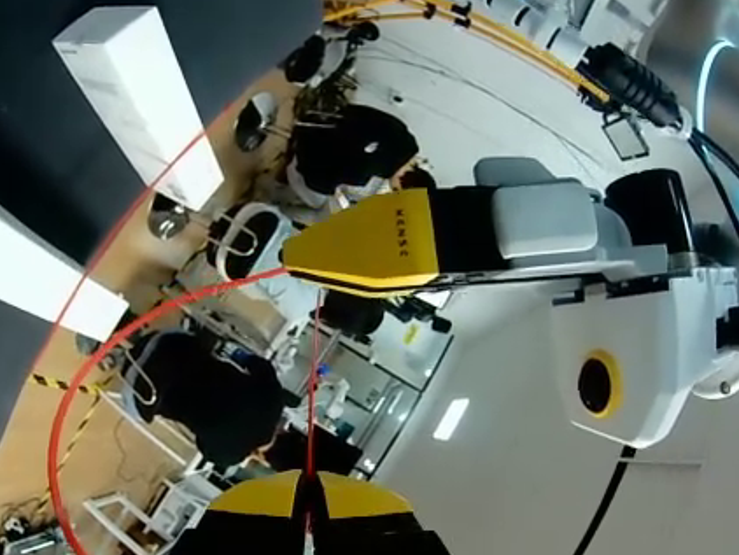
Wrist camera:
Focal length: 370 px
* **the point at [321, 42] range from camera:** 150.8 cm.
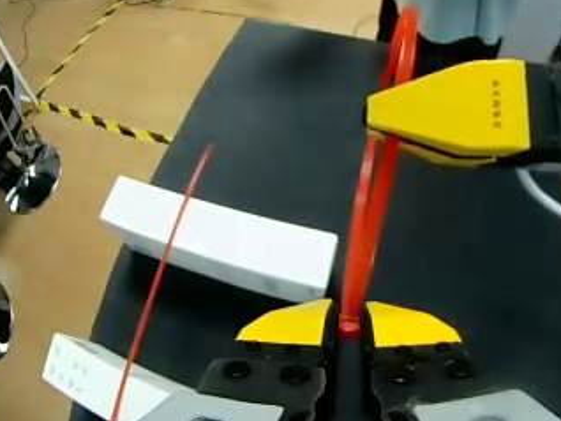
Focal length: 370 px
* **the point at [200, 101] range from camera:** 63.4 cm.
